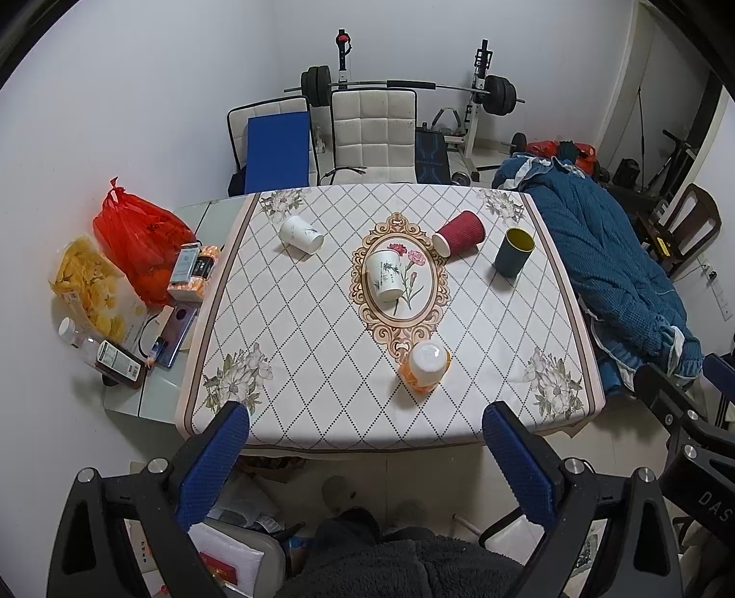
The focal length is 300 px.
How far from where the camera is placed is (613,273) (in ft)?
3.46

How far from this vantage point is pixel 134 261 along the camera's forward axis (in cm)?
56.2

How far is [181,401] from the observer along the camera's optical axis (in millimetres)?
509

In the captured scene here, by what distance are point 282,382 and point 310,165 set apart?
1171mm

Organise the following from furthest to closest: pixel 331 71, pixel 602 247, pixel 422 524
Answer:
1. pixel 331 71
2. pixel 602 247
3. pixel 422 524

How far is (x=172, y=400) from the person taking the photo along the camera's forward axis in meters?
0.51

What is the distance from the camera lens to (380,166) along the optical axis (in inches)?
56.79

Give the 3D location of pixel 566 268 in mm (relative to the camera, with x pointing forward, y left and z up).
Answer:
(1252, -1010, 170)

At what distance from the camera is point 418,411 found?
1.641 feet

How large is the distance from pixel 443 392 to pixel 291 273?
426mm

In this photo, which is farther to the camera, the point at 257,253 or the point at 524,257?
the point at 257,253

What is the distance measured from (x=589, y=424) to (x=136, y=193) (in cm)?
210.3

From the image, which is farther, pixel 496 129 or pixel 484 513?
pixel 496 129

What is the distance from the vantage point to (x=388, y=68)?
1.77m

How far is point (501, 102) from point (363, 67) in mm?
1055

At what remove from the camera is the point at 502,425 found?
93 millimetres

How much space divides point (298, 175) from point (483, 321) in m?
1.04

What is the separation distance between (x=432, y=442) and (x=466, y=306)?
0.30m

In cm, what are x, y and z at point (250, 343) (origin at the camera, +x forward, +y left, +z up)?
(58.4, 24.7, -9.2)

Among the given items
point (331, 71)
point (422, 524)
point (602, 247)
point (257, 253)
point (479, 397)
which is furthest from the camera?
point (331, 71)

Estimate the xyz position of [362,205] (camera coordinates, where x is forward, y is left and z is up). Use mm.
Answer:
(803, 14, 263)

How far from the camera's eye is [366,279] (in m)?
0.66

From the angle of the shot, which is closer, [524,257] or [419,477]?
[524,257]
